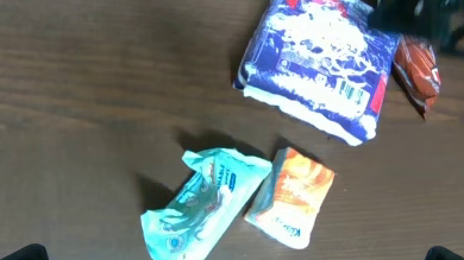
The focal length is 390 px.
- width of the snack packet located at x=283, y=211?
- Around 5 centimetres.
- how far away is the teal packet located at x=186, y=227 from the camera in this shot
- Around 30 centimetres.
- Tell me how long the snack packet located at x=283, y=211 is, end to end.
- Around 7 centimetres.
